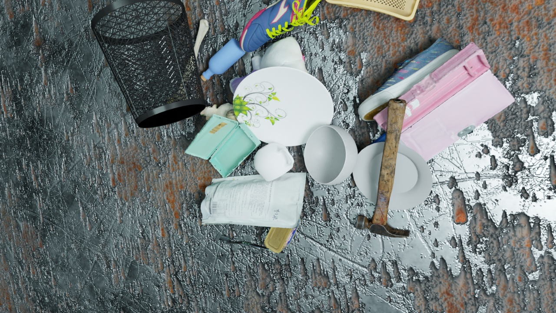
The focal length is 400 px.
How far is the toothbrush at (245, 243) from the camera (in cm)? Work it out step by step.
Edges: (218, 236), (268, 249)
True size across the line of sight ~ 13.7 cm
Size in pixels = sqrt((268 - 218)**2 + (249 - 236)**2) = 52 px
Depth = focal length * true size / size in pixels = 400 * 13.7 / 52 = 105.4 cm
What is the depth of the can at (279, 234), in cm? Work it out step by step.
Edges: (298, 220), (280, 252)
True size across the line of sight ~ 9.4 cm
Size in pixels = sqrt((298 - 280)**2 + (252 - 220)**2) = 37 px
Depth = focal length * true size / size in pixels = 400 * 9.4 / 37 = 101.6 cm
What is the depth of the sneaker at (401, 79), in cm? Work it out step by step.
Edges: (359, 115), (449, 43)
True size across the line of sight ~ 24.6 cm
Size in pixels = sqrt((449 - 359)**2 + (115 - 43)**2) = 115 px
Depth = focal length * true size / size in pixels = 400 * 24.6 / 115 = 85.6 cm
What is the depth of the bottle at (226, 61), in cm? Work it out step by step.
Edges: (201, 78), (239, 44)
True size across the line of sight ~ 12.7 cm
Size in pixels = sqrt((239 - 201)**2 + (78 - 44)**2) = 51 px
Depth = focal length * true size / size in pixels = 400 * 12.7 / 51 = 99.6 cm
